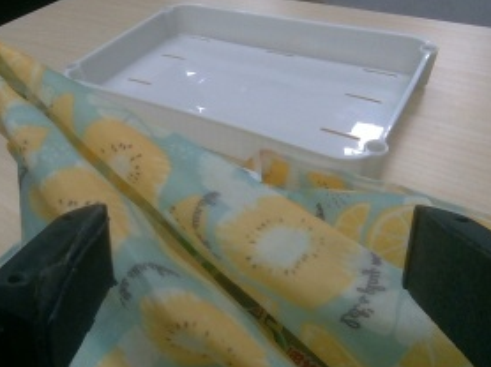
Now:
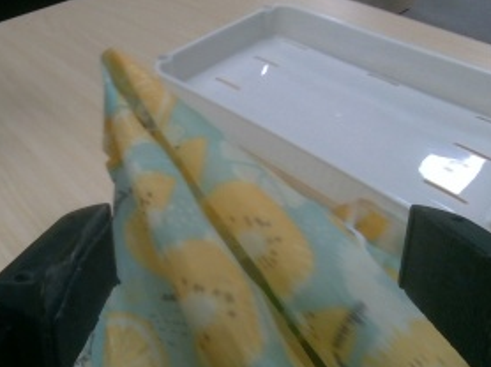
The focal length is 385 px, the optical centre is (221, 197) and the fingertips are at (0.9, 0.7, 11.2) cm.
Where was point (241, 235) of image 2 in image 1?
[111, 162]
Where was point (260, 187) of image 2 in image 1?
[125, 123]
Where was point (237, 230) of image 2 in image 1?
[108, 158]
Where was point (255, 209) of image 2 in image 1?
[118, 137]
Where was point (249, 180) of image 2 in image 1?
[114, 118]
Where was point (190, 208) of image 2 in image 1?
[63, 147]
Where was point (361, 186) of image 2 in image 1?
[260, 139]
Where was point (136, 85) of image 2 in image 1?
[9, 62]
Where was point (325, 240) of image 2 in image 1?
[188, 156]
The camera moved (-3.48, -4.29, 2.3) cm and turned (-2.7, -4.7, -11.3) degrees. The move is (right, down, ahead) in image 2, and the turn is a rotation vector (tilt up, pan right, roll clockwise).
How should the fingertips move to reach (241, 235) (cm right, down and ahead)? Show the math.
Same point in image 1: (111, 162)
Lens distortion: small
Without the rotation = (111, 162) rotated by (2.7, 4.7, 11.3) degrees = (154, 127)
Disparity in y = 127 - 235 = -108 px
Pixels from centre = 127 - 197 = -70 px
Depth = (focal length × move down - pixels from centre × move ahead) / disparity = (385 × (-4.29) - (-70) × 2.3) / (-108) = (-1651.65 - (-161)) / (-108) = -1490.65 / (-108) = 13.8 cm
Right of the camera = (x - centre x) × depth / focal length = (241 - 221) × 13.8 / 385 = 0.7 cm
Down from the camera = (y - centre y) × depth / focal length = (235 - 197) × 13.8 / 385 = 1.4 cm
From the fingertips = (right, down, depth) - fingertips = (0.7, 1.4, 13.8) - (0.9, 0.7, 11.2) = (-0.2, 0.7, 2.6) cm
Would closing now pinch that exact spot? no
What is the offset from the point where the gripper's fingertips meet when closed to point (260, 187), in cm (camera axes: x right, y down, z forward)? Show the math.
Same point in image 1: (125, 123)
Lens distortion: small
Without the rotation = (125, 123) rotated by (2.7, 4.7, 11.3) degrees = (175, 91)
Disparity in y = 91 - 187 = -96 px
Pixels from centre = 91 - 197 = -106 px
Depth = (focal length × move down - pixels from centre × move ahead) / disparity = (385 × (-4.29) - (-106) × 2.3) / (-96) = (-1651.65 - (-243.8)) / (-96) = -1407.85 / (-96) = 14.7 cm
Right of the camera = (x - centre x) × depth / focal length = (260 - 221) × 14.7 / 385 = 1.5 cm
Down from the camera = (y - centre y) × depth / focal length = (187 - 197) × 14.7 / 385 = -0.4 cm
From the fingertips = (right, down, depth) - fingertips = (1.5, -0.4, 14.7) - (0.9, 0.7, 11.2) = (0.6, -1.1, 3.5) cm
Would closing now pinch that exact spot? no
